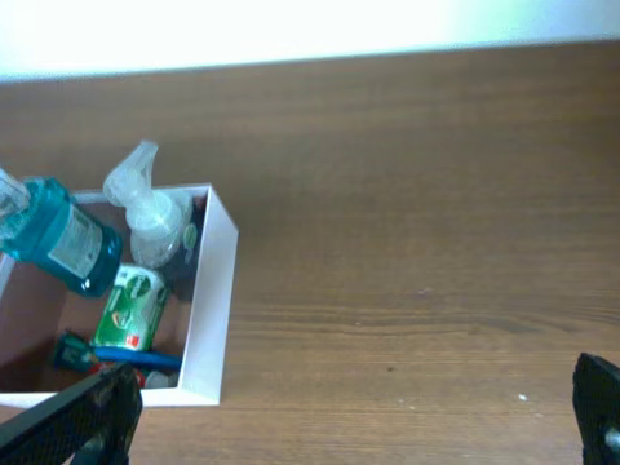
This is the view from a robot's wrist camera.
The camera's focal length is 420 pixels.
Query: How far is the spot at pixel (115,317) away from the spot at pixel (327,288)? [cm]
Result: ~21.2 centimetres
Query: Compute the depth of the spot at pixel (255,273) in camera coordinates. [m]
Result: Close to 0.463 metres.
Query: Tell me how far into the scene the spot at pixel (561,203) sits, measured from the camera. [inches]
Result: Around 17.7 inches.
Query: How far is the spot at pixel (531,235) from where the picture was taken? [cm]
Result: Looks like 43.6 centimetres.
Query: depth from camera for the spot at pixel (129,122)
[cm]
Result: I'd say 60.7 centimetres.
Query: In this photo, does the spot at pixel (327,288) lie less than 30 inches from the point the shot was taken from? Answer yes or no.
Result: yes
